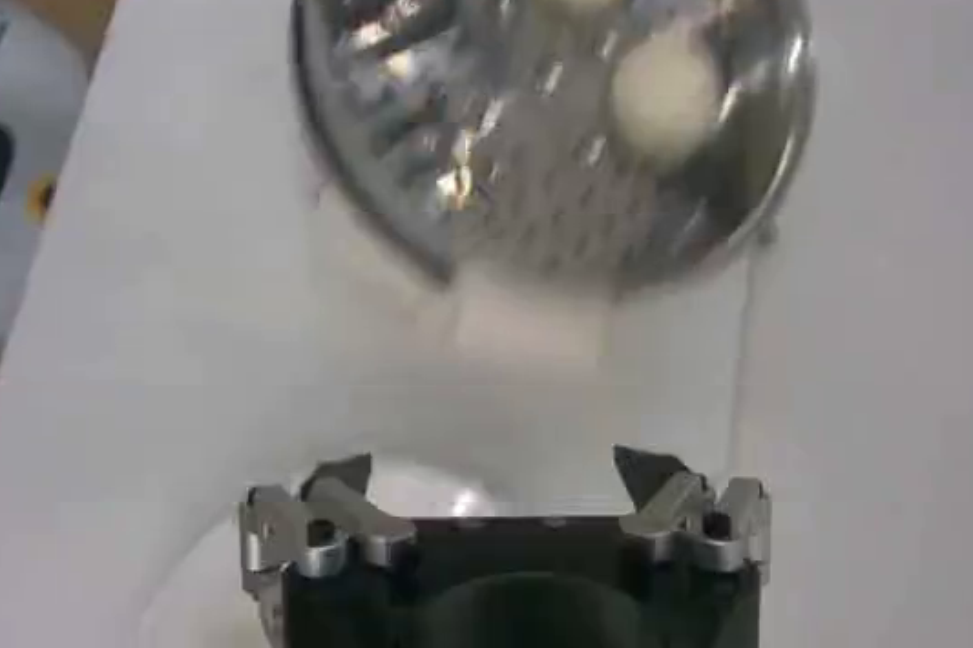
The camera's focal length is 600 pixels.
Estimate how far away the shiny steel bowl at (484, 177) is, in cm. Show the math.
True span ≈ 27.4 cm
Opposite edges: (313, 136), (805, 136)
Span in the image = 805 − 313 = 492 px
Distance from the camera = focal length × true span ÷ span in the image = 600 × 27.4 ÷ 492 = 33.4 cm
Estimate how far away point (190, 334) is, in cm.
42.7
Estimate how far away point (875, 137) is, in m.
0.511
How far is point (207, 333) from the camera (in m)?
0.430
